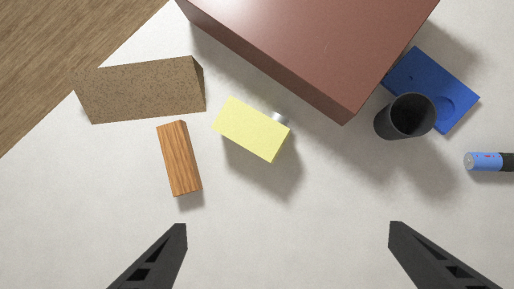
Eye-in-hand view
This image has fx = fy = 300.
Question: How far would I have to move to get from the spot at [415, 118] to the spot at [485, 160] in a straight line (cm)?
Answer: about 8.6 cm

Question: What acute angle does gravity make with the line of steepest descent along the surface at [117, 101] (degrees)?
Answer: about 51 degrees

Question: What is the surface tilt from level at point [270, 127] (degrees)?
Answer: about 0 degrees

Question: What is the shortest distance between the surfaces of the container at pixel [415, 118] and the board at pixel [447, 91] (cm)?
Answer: about 0.9 cm

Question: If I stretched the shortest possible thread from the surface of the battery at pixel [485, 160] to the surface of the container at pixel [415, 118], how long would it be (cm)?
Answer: about 6.7 cm

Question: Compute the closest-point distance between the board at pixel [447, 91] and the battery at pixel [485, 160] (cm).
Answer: about 3.0 cm

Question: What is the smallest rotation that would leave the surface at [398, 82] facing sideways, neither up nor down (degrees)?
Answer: about 90 degrees

